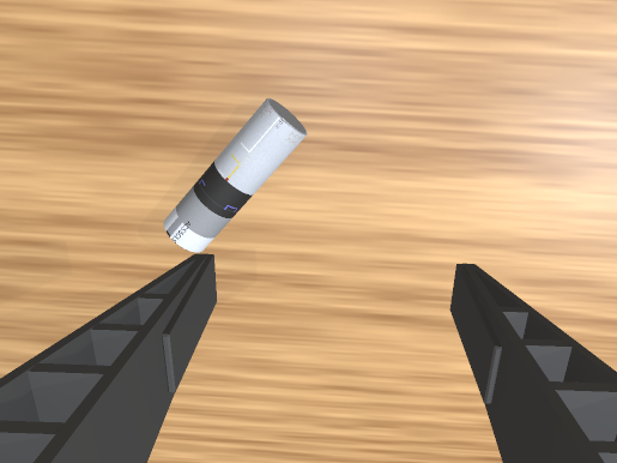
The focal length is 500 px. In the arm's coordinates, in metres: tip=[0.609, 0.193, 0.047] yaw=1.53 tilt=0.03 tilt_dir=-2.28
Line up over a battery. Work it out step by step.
Battery: at (235, 176)
Going straight down, the gripper lands at: (342, 198)
Gap right in the image ≈ -0.043 m
Gap up in the image ≈ 0.013 m
Image right, in the arm's axes = (cos(yaw), sin(yaw)) = (cos(1.53), sin(1.53)) = (0.041, 0.999)
Image up, in the arm's axes = (-sin(yaw), cos(yaw)) = (-0.999, 0.041)
Move = gap right * image right + gap up * image up = -0.043 * (0.041, 0.999) + 0.013 * (-0.999, 0.041) = (-0.015, -0.042) m
New position = tip + move = (0.609, 0.193) + (-0.015, -0.042) = (0.594, 0.151) m
Length of the move = sqrt((-0.015)^2 + (-0.042)^2) = 0.045 m
Lined up already (within 0.02 m)? 0.045 >= 0.02, so no
